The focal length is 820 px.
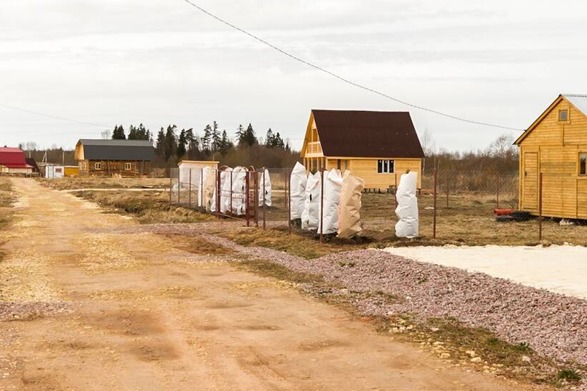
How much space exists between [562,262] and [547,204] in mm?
14629

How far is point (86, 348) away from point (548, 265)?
8.75m

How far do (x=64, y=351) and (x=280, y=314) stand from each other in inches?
123

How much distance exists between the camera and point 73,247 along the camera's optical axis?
797 inches

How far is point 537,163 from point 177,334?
903 inches

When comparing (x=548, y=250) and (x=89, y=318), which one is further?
(x=548, y=250)

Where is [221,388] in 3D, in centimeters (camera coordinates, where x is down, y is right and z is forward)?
(167, -62, 721)

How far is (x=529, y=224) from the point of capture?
87.8 ft

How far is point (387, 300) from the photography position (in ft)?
39.8

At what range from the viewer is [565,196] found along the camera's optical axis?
27989 mm

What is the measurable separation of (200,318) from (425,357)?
11.1ft

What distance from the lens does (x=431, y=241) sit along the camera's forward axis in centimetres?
1914

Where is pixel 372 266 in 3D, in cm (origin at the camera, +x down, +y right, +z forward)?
(132, 148, 1512)

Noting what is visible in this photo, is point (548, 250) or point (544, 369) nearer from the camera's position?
point (544, 369)

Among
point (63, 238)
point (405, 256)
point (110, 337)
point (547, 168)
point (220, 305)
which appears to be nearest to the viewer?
point (110, 337)

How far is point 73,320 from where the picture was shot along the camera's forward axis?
10.6 metres

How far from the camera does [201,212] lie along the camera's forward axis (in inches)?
1303

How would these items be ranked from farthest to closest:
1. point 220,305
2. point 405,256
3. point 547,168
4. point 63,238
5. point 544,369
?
1. point 547,168
2. point 63,238
3. point 405,256
4. point 220,305
5. point 544,369

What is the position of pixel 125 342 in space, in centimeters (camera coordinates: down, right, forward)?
(162, -184, 923)

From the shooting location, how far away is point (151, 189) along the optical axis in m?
61.3

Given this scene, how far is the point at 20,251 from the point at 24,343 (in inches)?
433

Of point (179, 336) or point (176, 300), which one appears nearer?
point (179, 336)

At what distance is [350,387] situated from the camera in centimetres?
721
